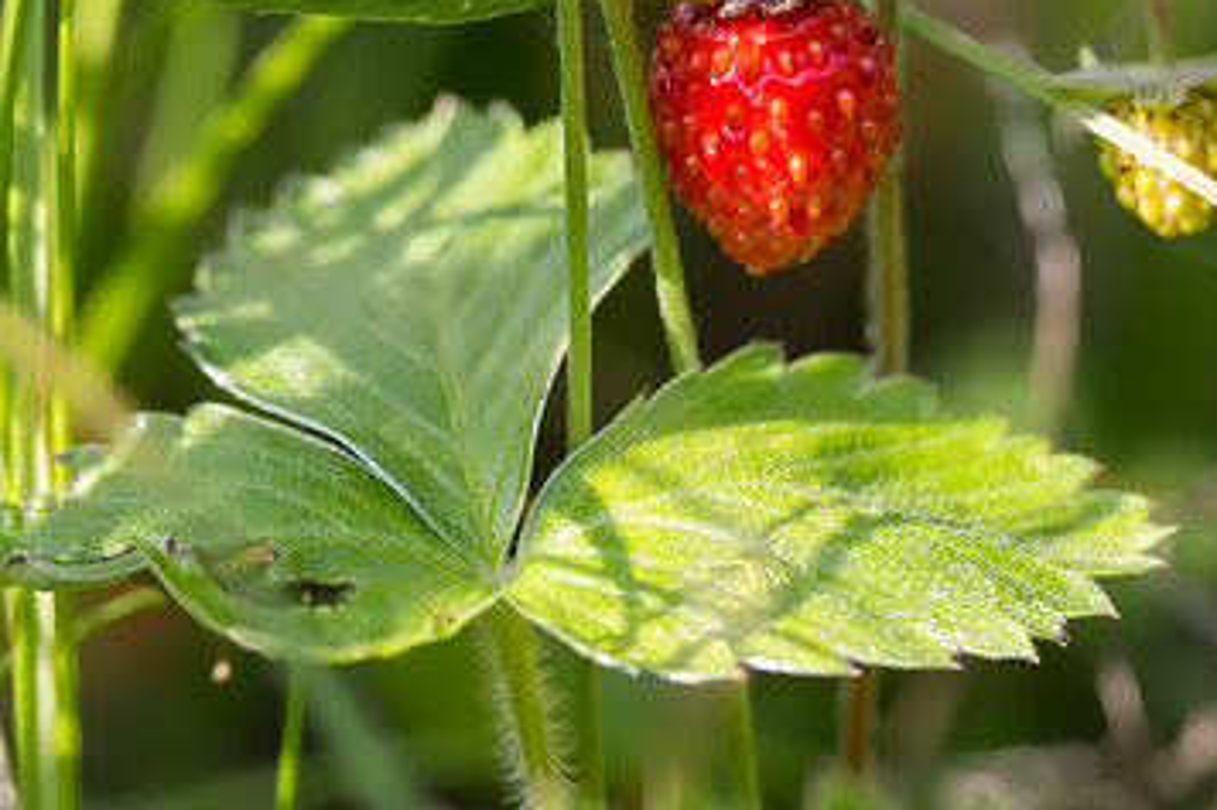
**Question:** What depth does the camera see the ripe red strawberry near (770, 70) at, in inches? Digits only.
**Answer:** 7

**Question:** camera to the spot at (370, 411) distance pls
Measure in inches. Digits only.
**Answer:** 7

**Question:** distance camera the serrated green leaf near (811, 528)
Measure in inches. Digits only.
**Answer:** 7

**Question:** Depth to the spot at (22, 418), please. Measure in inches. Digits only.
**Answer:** 7

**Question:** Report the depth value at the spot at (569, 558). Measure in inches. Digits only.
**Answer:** 7

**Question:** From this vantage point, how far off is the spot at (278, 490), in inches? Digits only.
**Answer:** 7

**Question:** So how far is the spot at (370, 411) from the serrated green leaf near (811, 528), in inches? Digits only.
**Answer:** 1

